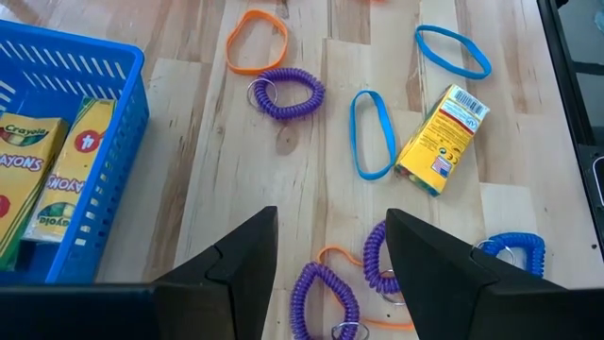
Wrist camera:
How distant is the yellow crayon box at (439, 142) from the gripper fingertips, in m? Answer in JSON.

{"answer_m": 0.16}

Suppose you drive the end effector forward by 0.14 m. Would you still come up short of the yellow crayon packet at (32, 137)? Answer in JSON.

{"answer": false}

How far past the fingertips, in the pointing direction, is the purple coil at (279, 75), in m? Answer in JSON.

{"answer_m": 0.16}

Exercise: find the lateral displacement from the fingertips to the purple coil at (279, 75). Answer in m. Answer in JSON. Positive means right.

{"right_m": -0.03}

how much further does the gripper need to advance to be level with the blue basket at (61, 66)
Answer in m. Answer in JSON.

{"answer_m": 0.11}

